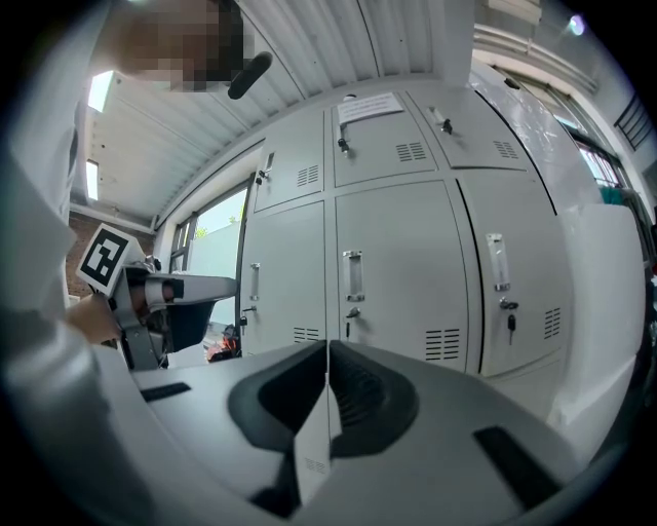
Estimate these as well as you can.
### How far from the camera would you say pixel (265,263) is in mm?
approx. 419 mm

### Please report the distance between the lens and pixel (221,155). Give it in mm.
approx. 1418 mm

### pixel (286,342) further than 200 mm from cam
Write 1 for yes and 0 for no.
1

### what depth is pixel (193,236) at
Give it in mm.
approx. 2168 mm

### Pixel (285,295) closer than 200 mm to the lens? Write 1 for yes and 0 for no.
0

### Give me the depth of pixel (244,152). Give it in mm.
approx. 1375 mm

